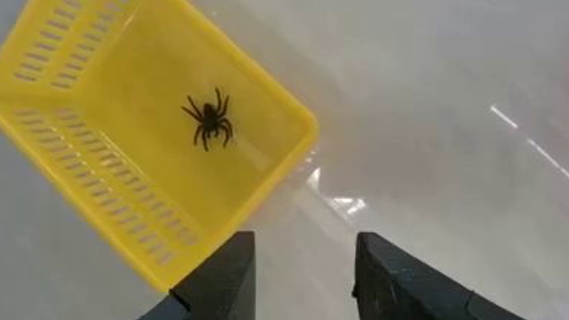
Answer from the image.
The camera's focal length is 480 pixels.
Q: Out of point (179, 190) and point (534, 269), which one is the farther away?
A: point (179, 190)
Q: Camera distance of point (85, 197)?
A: ~0.238 meters
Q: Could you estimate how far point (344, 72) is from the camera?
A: ~0.253 meters
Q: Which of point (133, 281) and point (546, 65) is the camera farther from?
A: point (133, 281)
